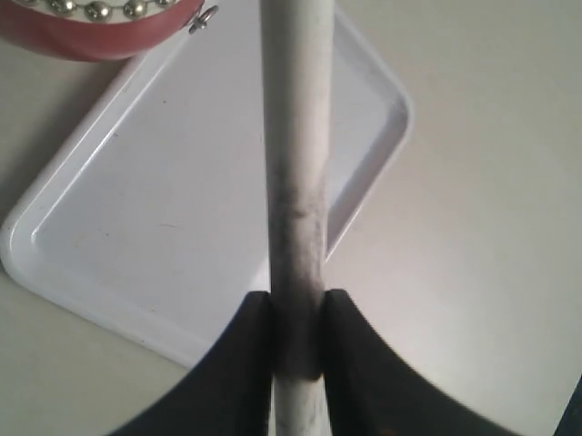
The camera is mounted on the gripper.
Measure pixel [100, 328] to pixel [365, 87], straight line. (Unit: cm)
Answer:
25.8
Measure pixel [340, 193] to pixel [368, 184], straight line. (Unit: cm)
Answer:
2.8
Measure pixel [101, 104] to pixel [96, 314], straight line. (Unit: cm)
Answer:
13.2
